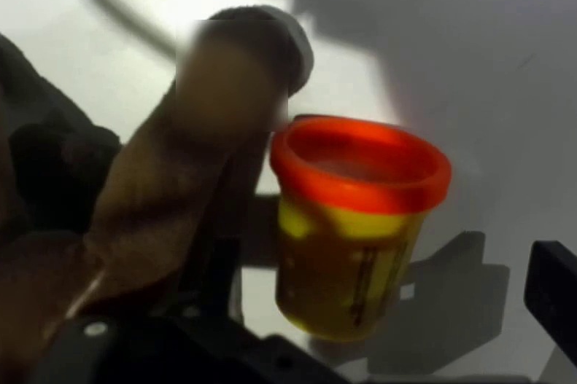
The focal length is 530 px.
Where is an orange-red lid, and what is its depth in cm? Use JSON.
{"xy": [361, 193], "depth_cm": 13.6}
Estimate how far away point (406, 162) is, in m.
0.164
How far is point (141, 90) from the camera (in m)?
0.182
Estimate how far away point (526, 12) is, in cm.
16.6
